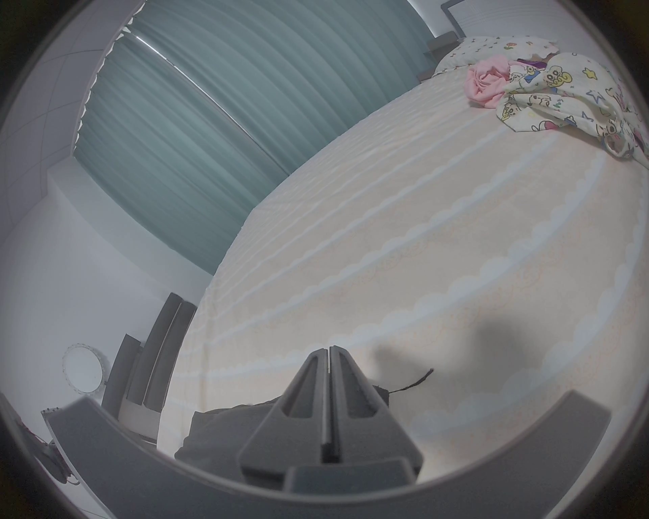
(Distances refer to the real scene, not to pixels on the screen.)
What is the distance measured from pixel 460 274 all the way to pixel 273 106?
1.50m

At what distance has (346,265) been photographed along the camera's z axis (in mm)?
205

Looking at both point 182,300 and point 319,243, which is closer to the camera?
point 319,243

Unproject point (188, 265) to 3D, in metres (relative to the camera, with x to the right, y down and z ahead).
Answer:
(-1.669, 0.071, 1.825)

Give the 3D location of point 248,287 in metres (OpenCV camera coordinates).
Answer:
(-0.161, 0.059, 0.355)

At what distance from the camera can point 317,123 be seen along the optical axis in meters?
1.10

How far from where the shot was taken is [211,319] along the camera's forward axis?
1.352ft

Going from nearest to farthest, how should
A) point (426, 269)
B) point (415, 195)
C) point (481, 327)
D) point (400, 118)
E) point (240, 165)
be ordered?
point (481, 327), point (426, 269), point (415, 195), point (400, 118), point (240, 165)

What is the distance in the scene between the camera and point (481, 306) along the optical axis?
0.300 ft

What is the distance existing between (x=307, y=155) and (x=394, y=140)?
112.1 cm

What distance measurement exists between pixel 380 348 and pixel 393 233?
0.395 feet

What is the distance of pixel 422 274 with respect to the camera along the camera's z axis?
13.6 cm

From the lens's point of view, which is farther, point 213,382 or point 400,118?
point 400,118

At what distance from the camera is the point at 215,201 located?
57.17 inches

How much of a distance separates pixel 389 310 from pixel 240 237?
872 millimetres

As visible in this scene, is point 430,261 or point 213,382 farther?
point 213,382

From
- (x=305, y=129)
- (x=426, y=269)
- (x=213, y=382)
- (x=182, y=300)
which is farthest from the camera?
(x=182, y=300)

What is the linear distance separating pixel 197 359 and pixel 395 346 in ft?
1.54

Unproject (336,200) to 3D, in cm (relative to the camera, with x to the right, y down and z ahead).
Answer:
(2.4, -11.7, 33.3)

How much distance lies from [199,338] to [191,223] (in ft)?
5.52

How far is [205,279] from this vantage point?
1944 millimetres

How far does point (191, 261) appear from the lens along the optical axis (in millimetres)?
1880

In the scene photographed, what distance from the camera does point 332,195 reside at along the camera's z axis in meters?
0.36
